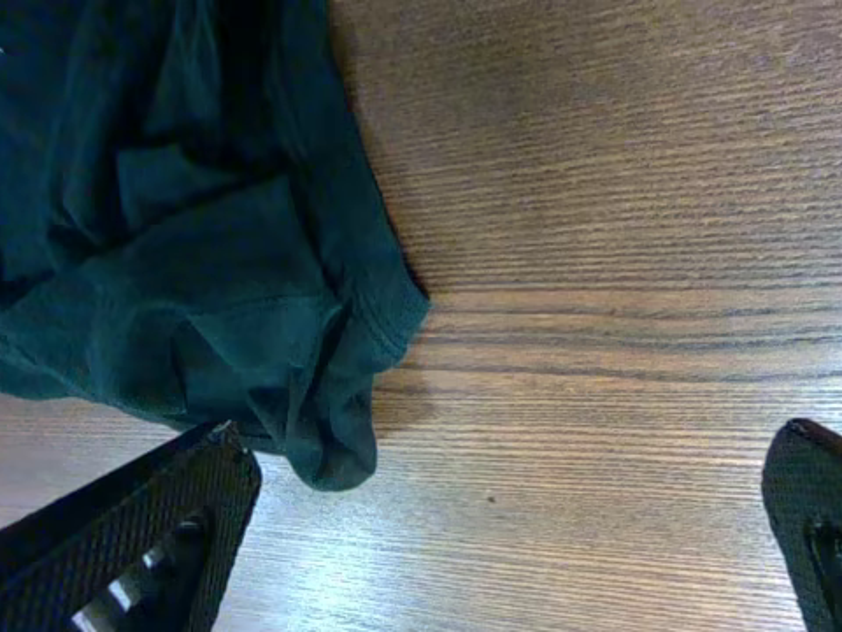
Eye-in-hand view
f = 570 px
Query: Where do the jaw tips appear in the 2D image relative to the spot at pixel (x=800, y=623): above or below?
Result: above
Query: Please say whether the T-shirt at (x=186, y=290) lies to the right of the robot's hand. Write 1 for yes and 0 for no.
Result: 0
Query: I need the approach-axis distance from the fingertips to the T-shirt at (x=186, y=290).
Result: 9.2 centimetres
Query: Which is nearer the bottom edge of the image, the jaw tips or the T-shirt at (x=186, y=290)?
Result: the jaw tips
